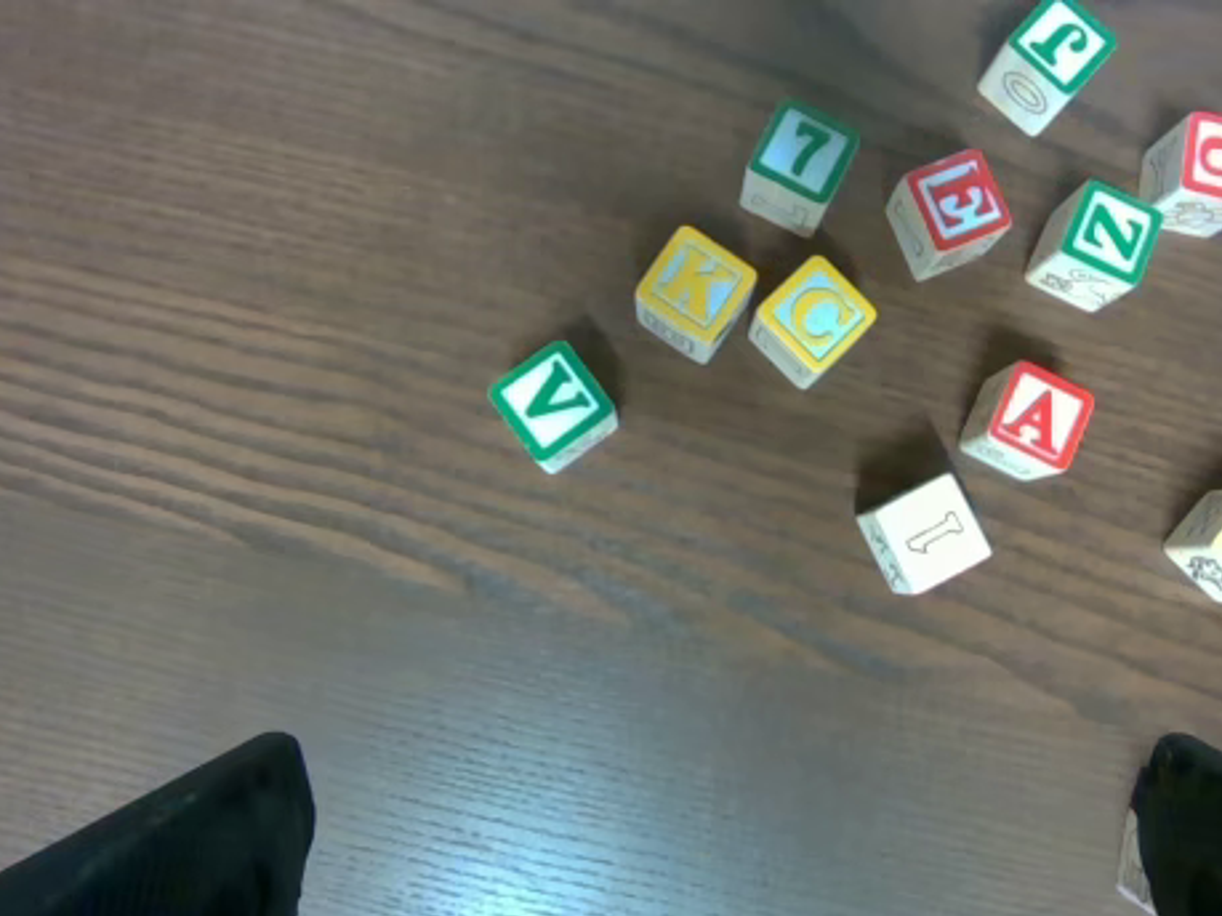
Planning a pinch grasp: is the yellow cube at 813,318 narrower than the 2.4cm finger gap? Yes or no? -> no
